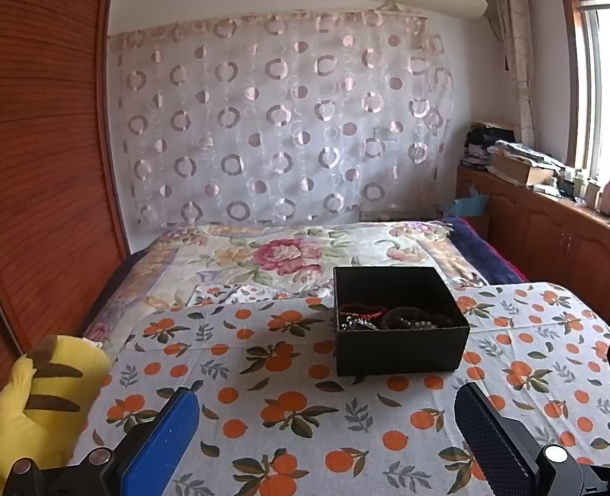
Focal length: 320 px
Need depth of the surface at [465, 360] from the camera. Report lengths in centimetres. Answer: 29.5
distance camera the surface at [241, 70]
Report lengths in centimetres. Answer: 183.3
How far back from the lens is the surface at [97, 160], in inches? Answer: 40.1
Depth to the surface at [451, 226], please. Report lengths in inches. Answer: 56.2
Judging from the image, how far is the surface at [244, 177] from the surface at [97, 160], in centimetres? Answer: 116.3
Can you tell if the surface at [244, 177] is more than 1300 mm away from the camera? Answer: Yes
